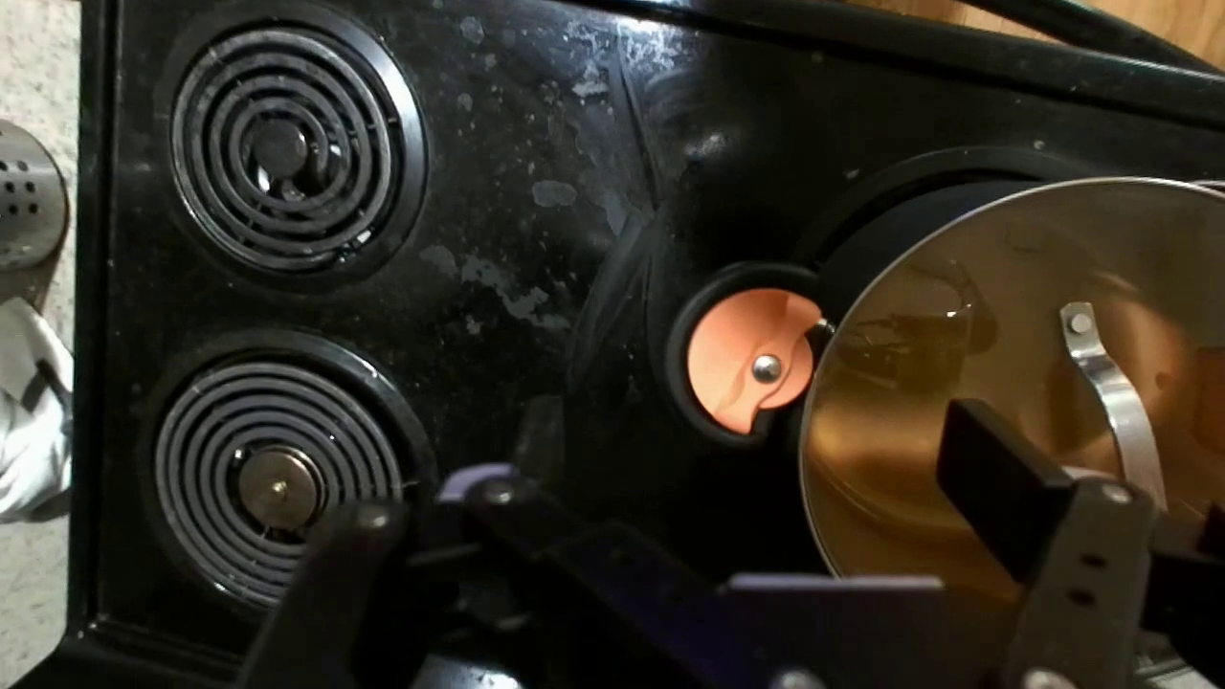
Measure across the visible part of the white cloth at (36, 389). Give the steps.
True size ≈ 15.1 cm
Edges: (36, 312), (36, 506)
Size in the image = 506 - 312 = 194 px
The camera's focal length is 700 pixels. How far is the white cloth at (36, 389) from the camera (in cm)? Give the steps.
Depth = focal length * true size / size in the image = 700 * 15.1 / 194 = 54.5 cm
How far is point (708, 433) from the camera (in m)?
0.30
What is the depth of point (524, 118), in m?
0.43
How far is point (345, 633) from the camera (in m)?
0.08
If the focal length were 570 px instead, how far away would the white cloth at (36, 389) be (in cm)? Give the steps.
Depth = focal length * true size / size in the image = 570 * 15.1 / 194 = 44.4 cm
